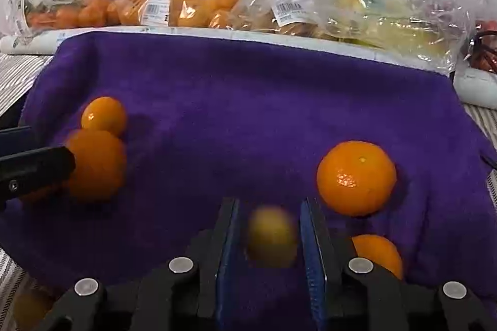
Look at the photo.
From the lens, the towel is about 9.3 in away.
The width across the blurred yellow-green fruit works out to 0.7 in.
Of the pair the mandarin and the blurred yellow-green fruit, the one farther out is the mandarin.
